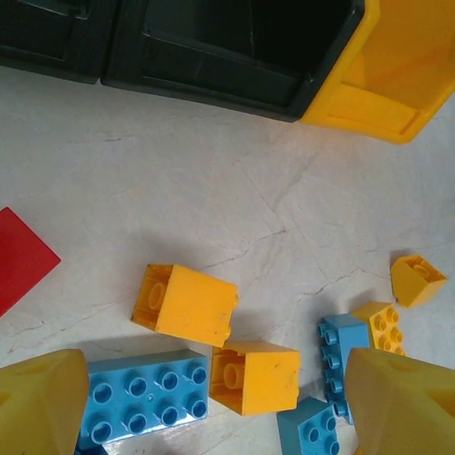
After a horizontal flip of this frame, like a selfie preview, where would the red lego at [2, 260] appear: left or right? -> right
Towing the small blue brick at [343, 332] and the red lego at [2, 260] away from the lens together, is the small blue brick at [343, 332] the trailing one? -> no
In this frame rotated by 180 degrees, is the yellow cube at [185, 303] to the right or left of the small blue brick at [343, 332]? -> right
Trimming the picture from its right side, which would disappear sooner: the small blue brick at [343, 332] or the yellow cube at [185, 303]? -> the small blue brick
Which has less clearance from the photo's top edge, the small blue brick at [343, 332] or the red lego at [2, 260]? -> the red lego
